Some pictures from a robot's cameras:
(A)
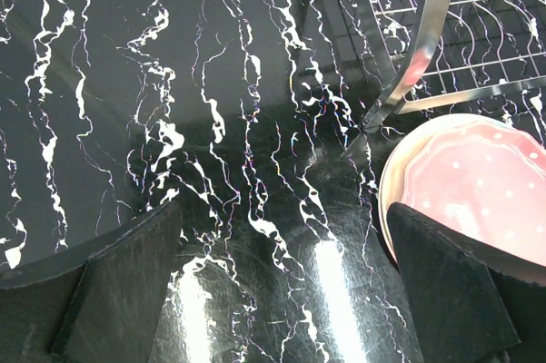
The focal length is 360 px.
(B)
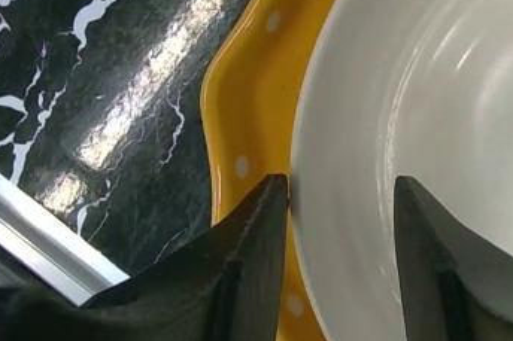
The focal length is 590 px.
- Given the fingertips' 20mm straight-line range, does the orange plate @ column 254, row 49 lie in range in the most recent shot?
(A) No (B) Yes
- (A) No
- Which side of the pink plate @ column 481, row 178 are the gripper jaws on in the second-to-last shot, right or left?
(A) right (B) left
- (B) left
